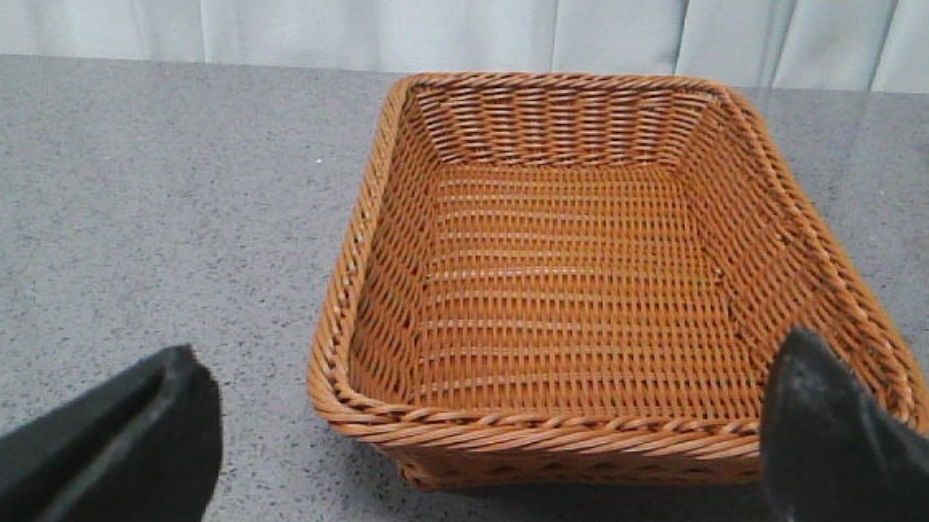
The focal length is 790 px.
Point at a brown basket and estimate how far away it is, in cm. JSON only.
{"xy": [584, 259], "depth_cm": 47.0}
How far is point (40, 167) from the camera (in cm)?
54.3
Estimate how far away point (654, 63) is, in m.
0.728
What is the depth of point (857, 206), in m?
0.560
